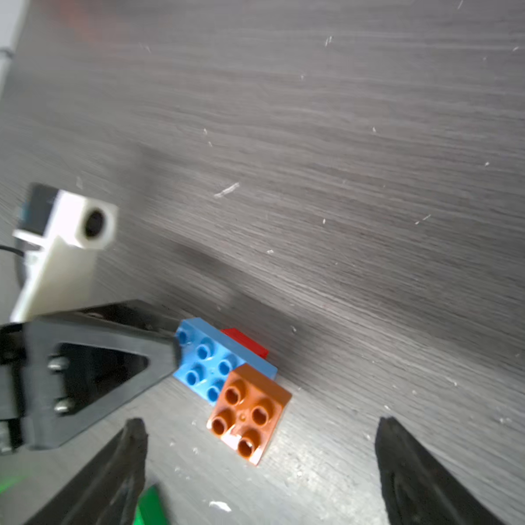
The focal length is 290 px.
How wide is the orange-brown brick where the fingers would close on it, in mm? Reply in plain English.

About 31 mm across.

